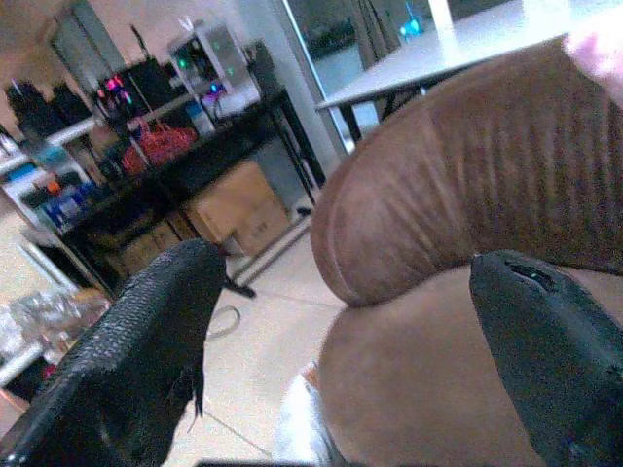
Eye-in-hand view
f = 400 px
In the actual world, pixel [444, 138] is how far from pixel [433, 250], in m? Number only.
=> 0.228
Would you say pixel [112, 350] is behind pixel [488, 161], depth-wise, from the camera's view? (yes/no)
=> no
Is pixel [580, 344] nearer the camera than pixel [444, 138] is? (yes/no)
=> yes
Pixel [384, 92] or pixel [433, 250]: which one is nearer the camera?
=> pixel [433, 250]
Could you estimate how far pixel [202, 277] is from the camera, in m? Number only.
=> 0.087
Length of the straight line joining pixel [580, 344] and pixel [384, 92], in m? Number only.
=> 1.020
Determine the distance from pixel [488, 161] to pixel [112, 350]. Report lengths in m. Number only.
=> 0.767
